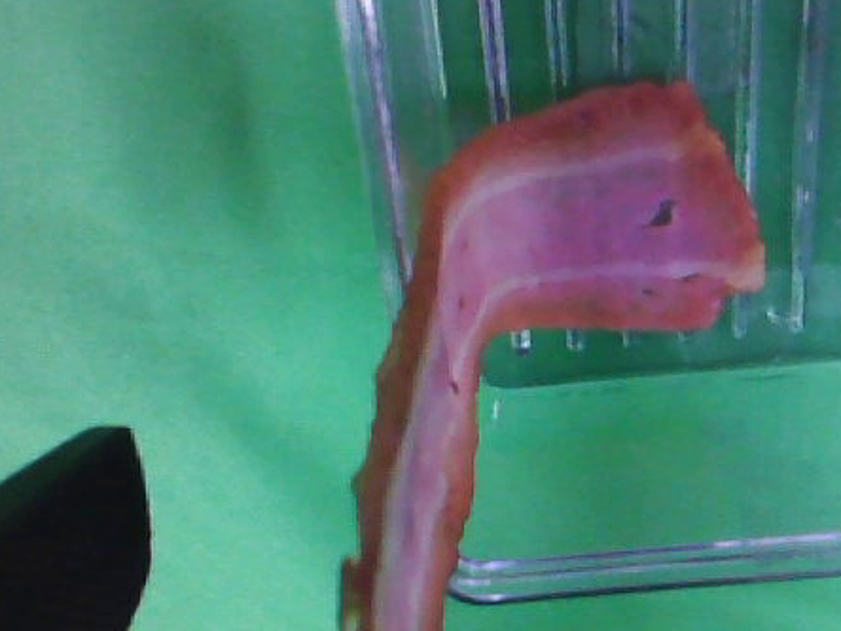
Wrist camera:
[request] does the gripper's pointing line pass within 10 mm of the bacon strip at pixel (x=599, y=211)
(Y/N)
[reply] N
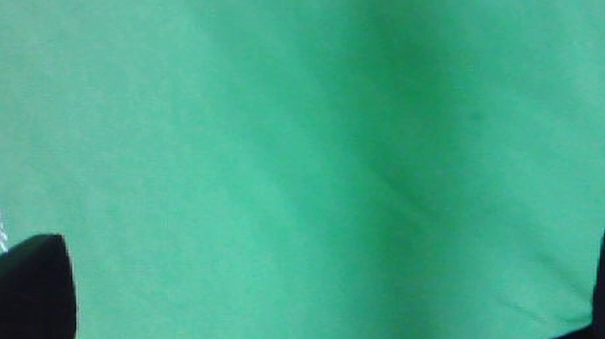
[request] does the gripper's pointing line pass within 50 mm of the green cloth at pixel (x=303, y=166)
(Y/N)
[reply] N
